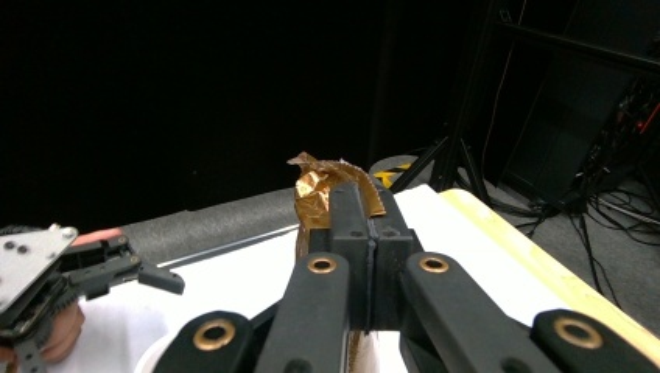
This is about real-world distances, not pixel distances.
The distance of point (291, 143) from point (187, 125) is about 434 mm.
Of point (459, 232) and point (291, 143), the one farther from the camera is point (291, 143).
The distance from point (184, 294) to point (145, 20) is 1004 mm.
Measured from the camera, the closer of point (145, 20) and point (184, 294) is point (184, 294).
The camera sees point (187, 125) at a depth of 1265 mm.
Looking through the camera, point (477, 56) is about 1150 mm away.
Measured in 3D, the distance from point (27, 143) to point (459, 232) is 1330 mm.
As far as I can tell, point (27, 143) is 1085 mm from the camera.
